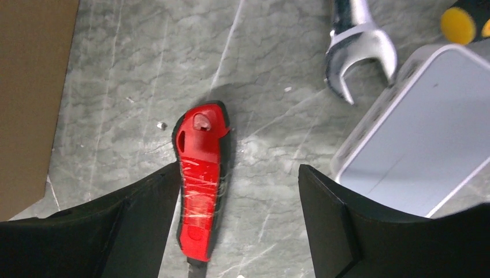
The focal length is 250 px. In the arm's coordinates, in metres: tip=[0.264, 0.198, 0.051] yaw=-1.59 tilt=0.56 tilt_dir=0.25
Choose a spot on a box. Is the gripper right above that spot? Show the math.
Box: at (36, 21)
Going straight down, the gripper lands at: (251, 145)
Gap right in the picture ≈ -0.121 m
Gap up in the picture ≈ 0.083 m
Picture right, in the arm's axes = (cos(yaw), sin(yaw)) = (cos(-1.59), sin(-1.59)) = (-0.019, -1.000)
Picture up, in the arm's axes = (-sin(yaw), cos(yaw)) = (1.000, -0.019)
Move = gap right × picture right + gap up × picture up = -0.121 × (-0.019, -1.000) + 0.083 × (1.000, -0.019) = (0.085, 0.119) m
Goal = tip + move = (0.264, 0.198) + (0.085, 0.119) = (0.349, 0.317) m
Length of the move = √(0.085² + 0.119²) = 0.146 m
Lined up (within 0.02 m)? 0.146 ≥ 0.02, so no
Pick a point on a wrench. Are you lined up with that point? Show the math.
Wrench: at (359, 41)
Going straight down, the gripper lands at: (251, 145)
Gap right in the picture ≈ 0.067 m
Gap up in the picture ≈ 0.071 m
Picture right, in the arm's axes = (cos(yaw), sin(yaw)) = (cos(-1.59), sin(-1.59)) = (-0.019, -1.000)
Picture up, in the arm's axes = (-sin(yaw), cos(yaw)) = (1.000, -0.019)
Move = gap right × picture right + gap up × picture up = 0.067 × (-0.019, -1.000) + 0.071 × (1.000, -0.019) = (0.070, -0.068) m
Goal = tip + move = (0.264, 0.198) + (0.070, -0.068) = (0.334, 0.130) m
Length of the move = √(0.070² + (-0.068)²) = 0.098 m
Lined up (within 0.02 m)? 0.098 ≥ 0.02, so no
